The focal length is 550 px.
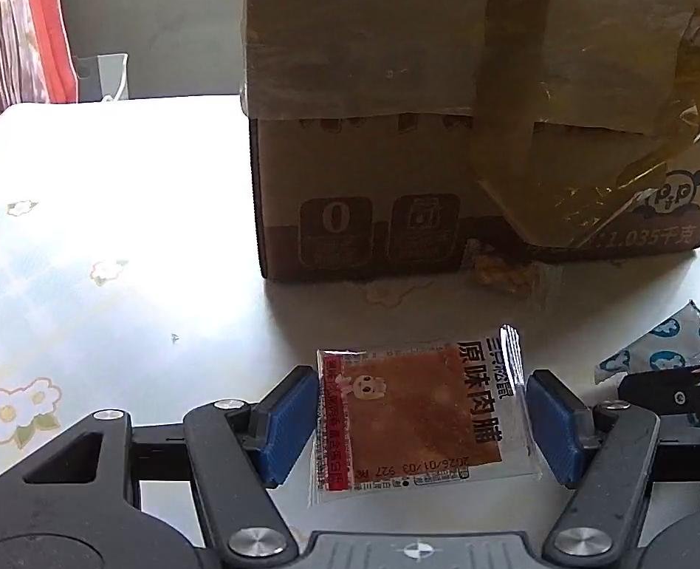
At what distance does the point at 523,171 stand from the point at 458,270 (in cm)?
7.7

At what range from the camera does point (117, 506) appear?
67 millimetres

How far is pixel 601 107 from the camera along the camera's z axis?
232 millimetres

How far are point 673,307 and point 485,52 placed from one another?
18.7 centimetres

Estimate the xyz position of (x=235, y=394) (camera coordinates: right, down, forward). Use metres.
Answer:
(-0.051, 0.048, 0.235)

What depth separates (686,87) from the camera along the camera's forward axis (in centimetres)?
23.1

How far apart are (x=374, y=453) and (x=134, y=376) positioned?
14.4cm

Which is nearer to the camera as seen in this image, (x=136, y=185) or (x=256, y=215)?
(x=256, y=215)

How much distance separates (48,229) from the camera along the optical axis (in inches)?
12.58

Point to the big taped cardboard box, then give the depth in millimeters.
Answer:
(505,68), 218 millimeters

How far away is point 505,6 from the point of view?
7.89 inches

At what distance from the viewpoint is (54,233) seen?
317 mm

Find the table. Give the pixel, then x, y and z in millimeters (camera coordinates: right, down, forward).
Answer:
(62, 230), at (-185, -31, 319)

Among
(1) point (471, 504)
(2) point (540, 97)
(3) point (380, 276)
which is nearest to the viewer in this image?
(1) point (471, 504)

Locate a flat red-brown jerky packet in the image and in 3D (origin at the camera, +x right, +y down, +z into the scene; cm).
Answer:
(424, 426), at (1.9, 3.8, 14.4)

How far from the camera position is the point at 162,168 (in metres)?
0.379

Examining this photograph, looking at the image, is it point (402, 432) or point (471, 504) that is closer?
point (402, 432)

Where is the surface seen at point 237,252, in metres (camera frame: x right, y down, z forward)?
(-0.064, -0.018, 0.310)

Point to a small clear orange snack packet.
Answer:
[505, 271]

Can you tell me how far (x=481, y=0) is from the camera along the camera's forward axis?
0.652ft

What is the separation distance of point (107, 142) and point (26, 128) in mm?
110
